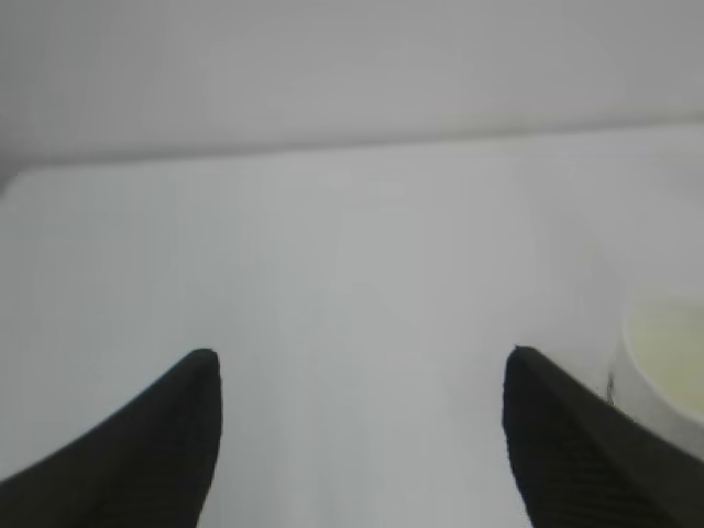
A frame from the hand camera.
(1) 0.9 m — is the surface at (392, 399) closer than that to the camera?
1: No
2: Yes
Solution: 2
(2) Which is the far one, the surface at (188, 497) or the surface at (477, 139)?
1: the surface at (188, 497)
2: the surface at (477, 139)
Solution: 2
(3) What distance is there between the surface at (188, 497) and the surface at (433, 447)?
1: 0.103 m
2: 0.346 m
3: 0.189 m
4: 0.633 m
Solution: 2
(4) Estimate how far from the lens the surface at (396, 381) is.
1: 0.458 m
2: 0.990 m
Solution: 1
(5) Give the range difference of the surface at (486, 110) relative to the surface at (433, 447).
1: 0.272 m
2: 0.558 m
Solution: 1
